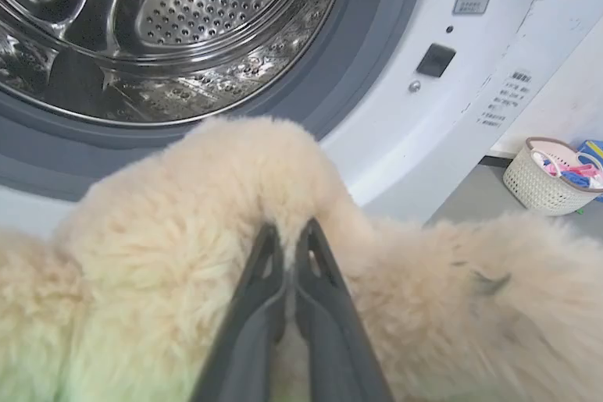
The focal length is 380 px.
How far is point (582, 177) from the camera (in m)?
1.203
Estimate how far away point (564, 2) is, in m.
0.242
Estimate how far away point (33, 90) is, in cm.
30.7
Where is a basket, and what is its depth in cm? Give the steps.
Position in the image: (544, 192)
Edge pixels: (517, 154), (589, 201)
Apparent span = √((589 − 517)² + (201 − 154)²) = 86 px
True span ≈ 26.7 cm
Depth = focal length × true span ÷ apparent span = 380 × 26.7 ÷ 86 = 118.0 cm
